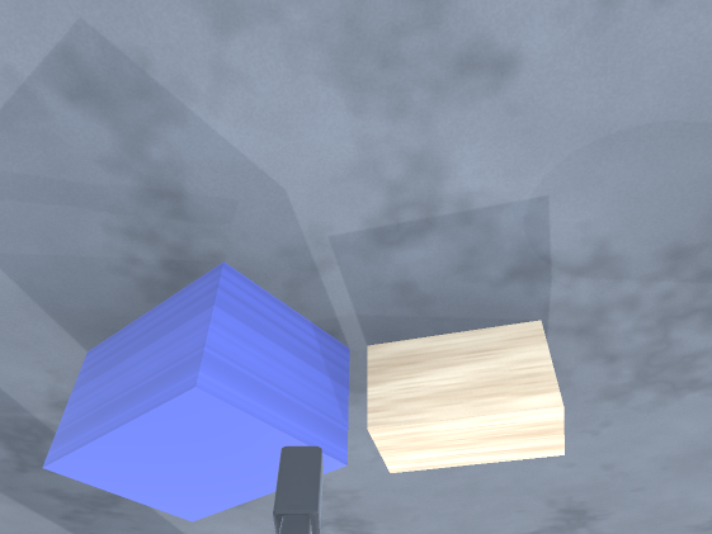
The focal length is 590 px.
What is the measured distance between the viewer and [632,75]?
12.9cm

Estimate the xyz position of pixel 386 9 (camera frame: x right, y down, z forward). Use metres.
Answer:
(0.006, -0.052, 0.119)

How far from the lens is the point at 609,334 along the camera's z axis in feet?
0.653

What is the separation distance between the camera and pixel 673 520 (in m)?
0.322

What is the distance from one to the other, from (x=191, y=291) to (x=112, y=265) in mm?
24

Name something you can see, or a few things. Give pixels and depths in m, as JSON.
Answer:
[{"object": "block", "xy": [465, 398], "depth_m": 0.182}]

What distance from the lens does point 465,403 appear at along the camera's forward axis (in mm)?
181

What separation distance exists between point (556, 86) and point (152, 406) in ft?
0.416

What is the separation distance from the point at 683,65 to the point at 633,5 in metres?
0.020

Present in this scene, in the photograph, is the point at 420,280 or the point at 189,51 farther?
the point at 420,280

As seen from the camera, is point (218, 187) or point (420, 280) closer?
point (218, 187)

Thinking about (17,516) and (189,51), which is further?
(17,516)

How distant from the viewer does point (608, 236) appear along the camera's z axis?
0.166 m

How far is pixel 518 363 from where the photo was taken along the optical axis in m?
0.185

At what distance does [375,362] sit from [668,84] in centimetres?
11.9

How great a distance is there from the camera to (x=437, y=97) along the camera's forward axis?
134mm

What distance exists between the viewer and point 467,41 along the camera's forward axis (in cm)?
12.4

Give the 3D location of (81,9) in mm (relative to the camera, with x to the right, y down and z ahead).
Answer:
(-56, -53, 120)
